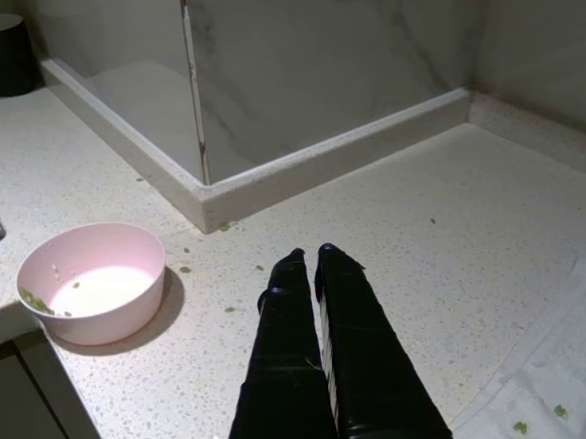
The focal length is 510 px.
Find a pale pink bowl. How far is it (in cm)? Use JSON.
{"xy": [91, 273], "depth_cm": 47.9}
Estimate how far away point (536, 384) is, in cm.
37.8
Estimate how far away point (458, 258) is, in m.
0.487
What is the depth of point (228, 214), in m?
0.527
